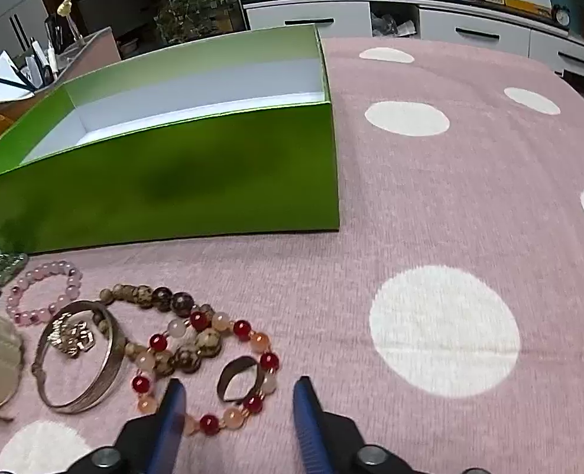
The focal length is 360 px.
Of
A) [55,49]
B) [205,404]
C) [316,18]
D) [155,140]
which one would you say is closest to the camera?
[205,404]

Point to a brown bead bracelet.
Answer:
[161,325]

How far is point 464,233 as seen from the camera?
18.9 cm

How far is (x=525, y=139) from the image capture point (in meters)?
0.263

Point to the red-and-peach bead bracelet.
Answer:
(210, 373)

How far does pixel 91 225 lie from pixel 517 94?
43.8 centimetres

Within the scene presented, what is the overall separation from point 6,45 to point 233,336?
3230 mm

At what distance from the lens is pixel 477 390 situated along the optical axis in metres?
0.125

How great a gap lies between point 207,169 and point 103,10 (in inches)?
135.22

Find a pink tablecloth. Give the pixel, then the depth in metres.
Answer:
[451,218], 0.198 metres

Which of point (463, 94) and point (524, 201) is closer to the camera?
point (524, 201)

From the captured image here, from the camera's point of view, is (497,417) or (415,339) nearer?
(497,417)

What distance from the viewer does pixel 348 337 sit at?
15.0cm

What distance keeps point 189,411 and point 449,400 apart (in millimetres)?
106

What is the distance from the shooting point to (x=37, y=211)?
190mm

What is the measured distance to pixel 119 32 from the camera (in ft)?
9.018

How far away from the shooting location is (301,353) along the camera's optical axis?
14.7 cm

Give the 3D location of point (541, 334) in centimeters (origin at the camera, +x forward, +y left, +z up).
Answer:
(13.9, -12.1, -3.9)

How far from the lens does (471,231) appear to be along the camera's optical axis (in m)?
0.189

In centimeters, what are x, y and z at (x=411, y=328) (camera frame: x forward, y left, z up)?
(15.1, -5.3, -3.8)
